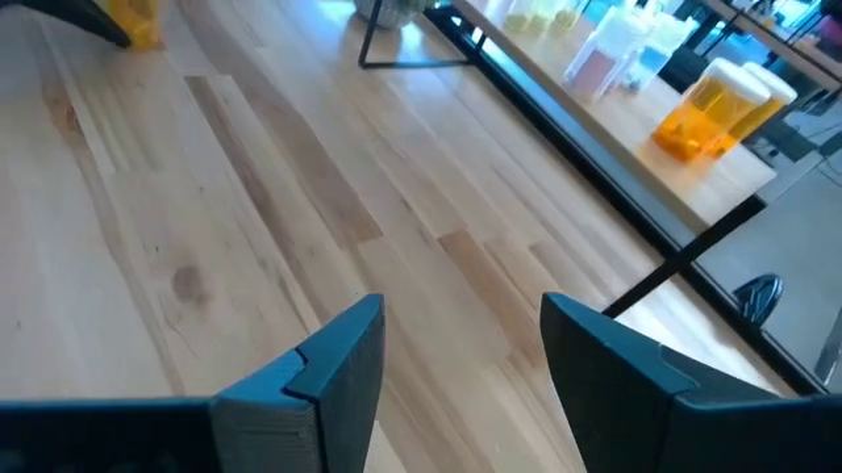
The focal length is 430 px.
Input: To push the white cap at (782, 91) off the nearer of the photo's left and right edges, which side of it do I poke, left or right?
[A] right
[B] left
Output: B
Input: Which side edge of the image, left or right, would the white cap at (782, 91) reach first if pushed sideways along the shortest route out?
[A] left
[B] right
Output: B
